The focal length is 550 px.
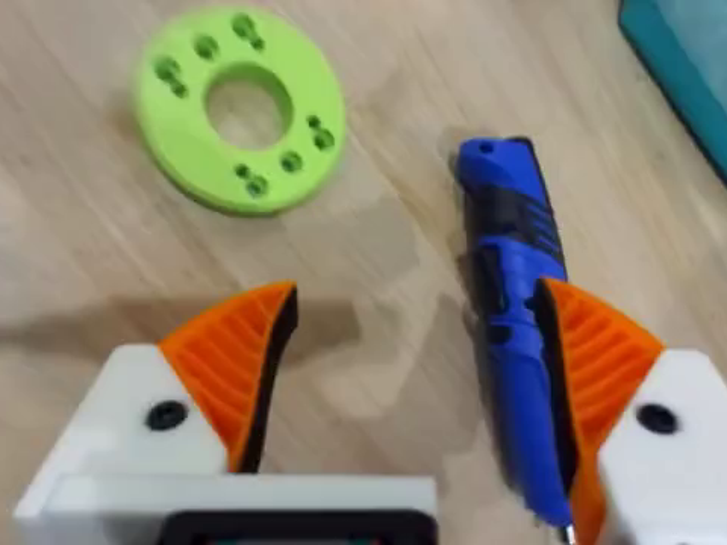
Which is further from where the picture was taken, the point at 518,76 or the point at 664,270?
the point at 664,270

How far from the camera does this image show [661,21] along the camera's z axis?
1.078 feet

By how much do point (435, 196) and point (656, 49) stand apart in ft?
0.606

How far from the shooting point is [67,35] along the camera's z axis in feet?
0.763

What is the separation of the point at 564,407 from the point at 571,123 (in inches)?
8.92

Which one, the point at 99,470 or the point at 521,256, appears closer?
the point at 99,470

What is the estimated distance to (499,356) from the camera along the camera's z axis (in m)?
0.277

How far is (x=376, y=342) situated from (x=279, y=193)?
3.58 inches

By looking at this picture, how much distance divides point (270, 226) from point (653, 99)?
27.3 centimetres

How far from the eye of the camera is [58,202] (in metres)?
0.232

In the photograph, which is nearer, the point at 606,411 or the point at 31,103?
the point at 606,411

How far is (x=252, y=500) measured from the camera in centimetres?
11.9

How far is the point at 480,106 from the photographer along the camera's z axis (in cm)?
30.7

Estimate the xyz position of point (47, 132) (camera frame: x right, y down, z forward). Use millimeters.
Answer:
(-127, -57, 231)

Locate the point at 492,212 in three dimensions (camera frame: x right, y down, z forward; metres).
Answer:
(0.066, -0.031, 0.278)

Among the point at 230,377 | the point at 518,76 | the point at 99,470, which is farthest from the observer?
the point at 518,76

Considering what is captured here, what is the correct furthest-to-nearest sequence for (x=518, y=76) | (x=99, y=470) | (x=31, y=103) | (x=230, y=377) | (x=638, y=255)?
(x=638, y=255) > (x=518, y=76) > (x=31, y=103) > (x=230, y=377) > (x=99, y=470)

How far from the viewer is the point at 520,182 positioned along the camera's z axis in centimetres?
27.4

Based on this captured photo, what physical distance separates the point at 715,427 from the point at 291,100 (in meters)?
0.201

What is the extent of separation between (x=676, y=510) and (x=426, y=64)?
0.243 metres

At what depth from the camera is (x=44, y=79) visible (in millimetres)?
230

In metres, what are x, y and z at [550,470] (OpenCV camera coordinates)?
(0.094, 0.099, 0.273)

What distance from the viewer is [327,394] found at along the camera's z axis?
272mm
